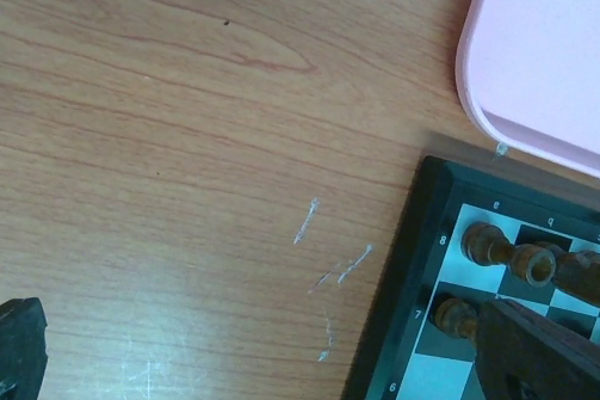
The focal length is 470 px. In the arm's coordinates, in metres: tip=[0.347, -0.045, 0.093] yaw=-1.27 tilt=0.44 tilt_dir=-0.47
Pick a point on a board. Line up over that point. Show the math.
Board: pixel (412, 391)
Spot straight below the gripper: (193, 228)
Error right in the picture ≈ 0.087 m
Error up in the picture ≈ -0.072 m
Picture right, in the arm's axes = (cos(yaw), sin(yaw)) = (cos(-1.27), sin(-1.27)) = (0.296, -0.955)
Picture up, in the arm's axes = (-sin(yaw), cos(yaw)) = (0.955, 0.296)
Move = error right · picture right + error up · picture up = 0.087 · (0.296, -0.955) + (-0.072) · (0.955, 0.296) = (-0.043, -0.104) m
Target = tip + move = (0.347, -0.045) + (-0.043, -0.104) = (0.304, -0.149) m
Distance to move = √((-0.043)² + (-0.104)²) = 0.113 m
Lined up to begin with (within 0.02 m)? 0.113 ≥ 0.02, so no
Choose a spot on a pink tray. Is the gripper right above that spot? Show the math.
Pink tray: pixel (550, 61)
Spot straight below the gripper: (193, 228)
Error right in the picture ≈ 0.159 m
Error up in the picture ≈ 0.065 m
Picture right, in the arm's axes = (cos(yaw), sin(yaw)) = (cos(-1.27), sin(-1.27)) = (0.296, -0.955)
Picture up, in the arm's axes = (-sin(yaw), cos(yaw)) = (0.955, 0.296)
Move = error right · picture right + error up · picture up = 0.159 · (0.296, -0.955) + 0.065 · (0.955, 0.296) = (0.109, -0.133) m
Target = tip + move = (0.347, -0.045) + (0.109, -0.133) = (0.456, -0.178) m
Distance to move = √(0.109² + (-0.133)²) = 0.172 m
Lined up (within 0.02 m)? 0.172 ≥ 0.02, so no
